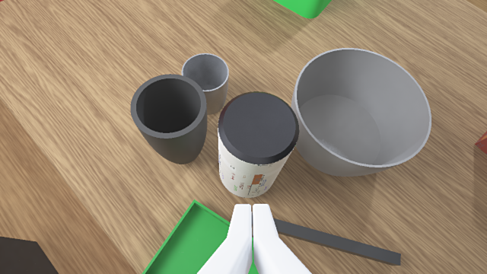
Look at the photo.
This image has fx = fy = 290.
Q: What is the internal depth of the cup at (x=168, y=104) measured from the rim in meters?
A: 0.096
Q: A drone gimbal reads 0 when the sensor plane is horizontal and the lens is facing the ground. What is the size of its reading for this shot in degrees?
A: 25
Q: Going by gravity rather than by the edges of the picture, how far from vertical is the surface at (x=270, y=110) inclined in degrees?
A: 90
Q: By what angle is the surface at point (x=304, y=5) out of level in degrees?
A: 90
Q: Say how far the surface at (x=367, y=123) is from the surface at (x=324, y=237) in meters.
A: 0.161
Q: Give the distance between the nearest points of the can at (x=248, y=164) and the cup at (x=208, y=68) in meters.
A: 0.050
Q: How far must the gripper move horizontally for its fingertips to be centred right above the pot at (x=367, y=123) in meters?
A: 0.186
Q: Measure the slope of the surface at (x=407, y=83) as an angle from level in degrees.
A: 87
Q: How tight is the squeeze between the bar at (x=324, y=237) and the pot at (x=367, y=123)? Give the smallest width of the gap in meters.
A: 0.064
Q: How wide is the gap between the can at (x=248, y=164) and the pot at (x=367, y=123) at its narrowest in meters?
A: 0.021
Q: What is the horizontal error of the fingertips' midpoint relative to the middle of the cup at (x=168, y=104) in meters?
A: 0.129
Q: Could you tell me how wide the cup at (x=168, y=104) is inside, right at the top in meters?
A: 0.057
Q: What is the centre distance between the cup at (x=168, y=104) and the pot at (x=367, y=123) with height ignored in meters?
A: 0.193
